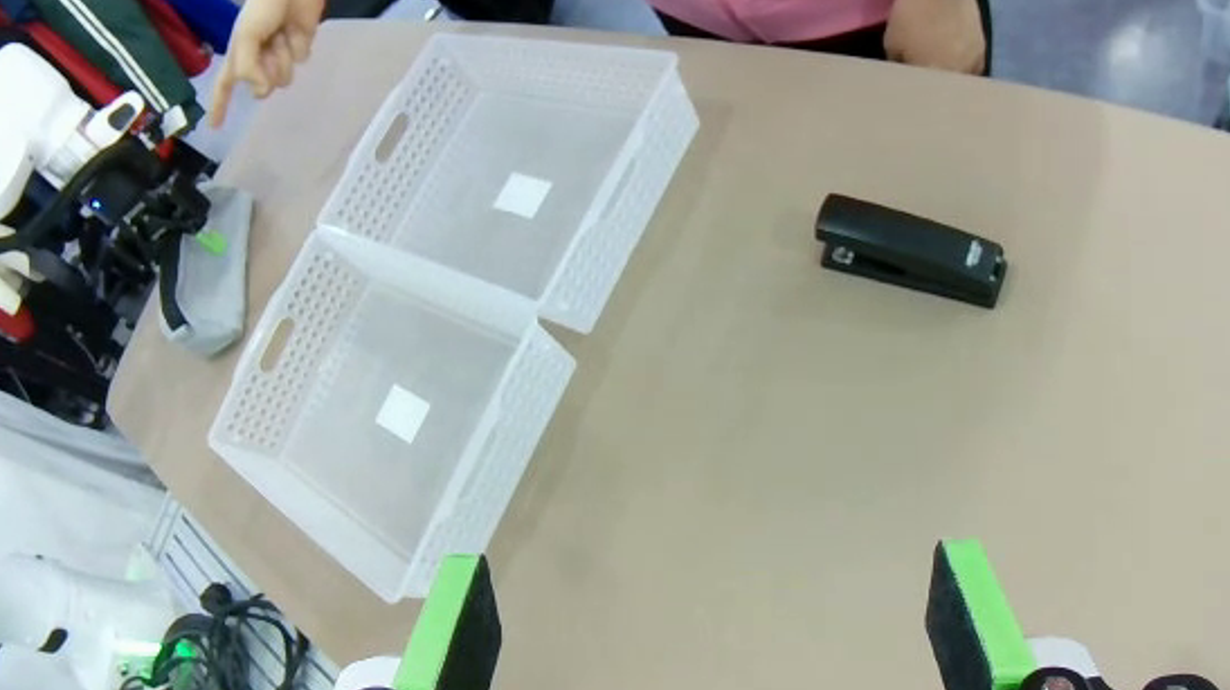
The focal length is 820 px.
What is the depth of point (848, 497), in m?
0.471
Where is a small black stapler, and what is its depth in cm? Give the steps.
Position in the image: (875, 241)
Edges: (817, 227), (1003, 273)
Size in pixels = sqrt((1003 - 817)^2 + (273 - 227)^2) = 192 px
Real size ≈ 11.5 cm
Distance = focal length * real size / size in pixels = 820 * 11.5 / 192 = 49.1 cm
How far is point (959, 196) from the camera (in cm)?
51.8
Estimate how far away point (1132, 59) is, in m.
1.500
